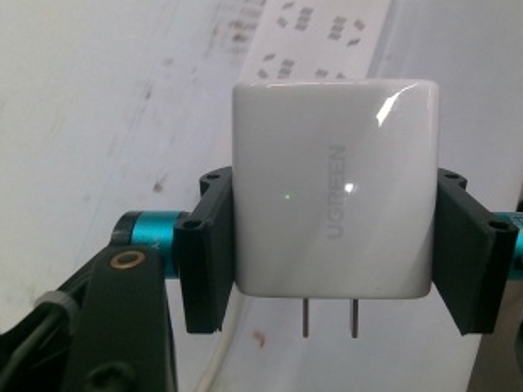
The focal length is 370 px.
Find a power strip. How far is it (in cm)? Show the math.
Location: (316, 36)
Edges: (254, 35), (379, 35)
Size in the image = 379 - 254 = 125 px
True size ≈ 8.8 cm
Distance = focal length · true size / size in the image = 370 · 8.8 / 125 = 26.0 cm
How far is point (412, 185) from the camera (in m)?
0.088
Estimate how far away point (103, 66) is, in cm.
29.5
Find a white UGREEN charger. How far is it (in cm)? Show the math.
Location: (333, 184)
Edges: (335, 81), (335, 296)
Size in the image = 296 - 81 = 215 px
True size ≈ 5.3 cm
Distance = focal length · true size / size in the image = 370 · 5.3 / 215 = 9.1 cm
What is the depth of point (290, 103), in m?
0.088
